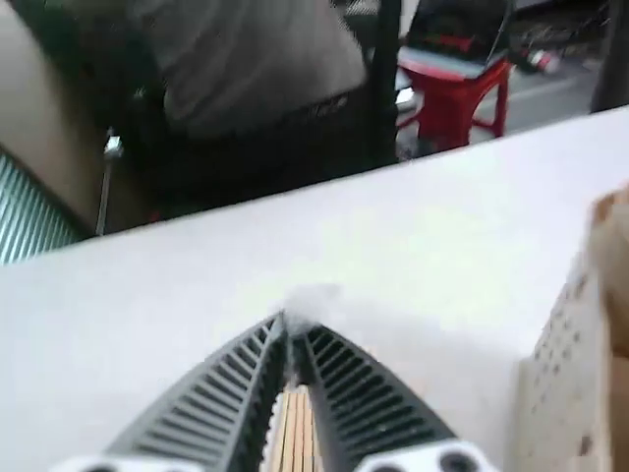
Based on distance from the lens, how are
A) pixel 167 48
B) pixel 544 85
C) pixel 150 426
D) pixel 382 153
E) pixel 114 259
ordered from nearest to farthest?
pixel 150 426
pixel 114 259
pixel 167 48
pixel 382 153
pixel 544 85

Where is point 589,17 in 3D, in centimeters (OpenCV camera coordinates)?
(117.8, -94.5, 190.2)

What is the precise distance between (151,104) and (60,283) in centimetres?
33.5

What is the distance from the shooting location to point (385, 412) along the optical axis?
0.300ft

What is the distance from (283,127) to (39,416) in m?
0.484

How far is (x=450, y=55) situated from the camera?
3.716 feet

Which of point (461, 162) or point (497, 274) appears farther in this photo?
point (461, 162)

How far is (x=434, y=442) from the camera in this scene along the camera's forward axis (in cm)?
8.3

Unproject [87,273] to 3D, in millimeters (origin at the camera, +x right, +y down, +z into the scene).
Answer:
(-196, 32, 384)

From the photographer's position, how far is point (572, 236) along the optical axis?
35.0 cm

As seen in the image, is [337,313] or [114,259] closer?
[337,313]

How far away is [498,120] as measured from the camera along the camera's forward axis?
1292mm

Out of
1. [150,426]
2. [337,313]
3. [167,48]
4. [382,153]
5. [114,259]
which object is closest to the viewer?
[150,426]

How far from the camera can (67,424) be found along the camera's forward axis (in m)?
0.293

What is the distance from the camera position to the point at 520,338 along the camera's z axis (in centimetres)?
29.6

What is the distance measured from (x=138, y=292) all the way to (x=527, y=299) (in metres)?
0.297

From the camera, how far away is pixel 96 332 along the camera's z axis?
0.339 metres

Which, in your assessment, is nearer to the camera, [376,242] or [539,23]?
[376,242]

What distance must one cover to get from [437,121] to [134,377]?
1.090 m

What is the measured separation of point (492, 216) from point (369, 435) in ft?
1.055

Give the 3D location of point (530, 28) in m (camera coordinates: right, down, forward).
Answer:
(0.916, -0.891, 1.898)

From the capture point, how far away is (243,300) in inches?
13.46

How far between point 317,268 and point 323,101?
0.368 metres
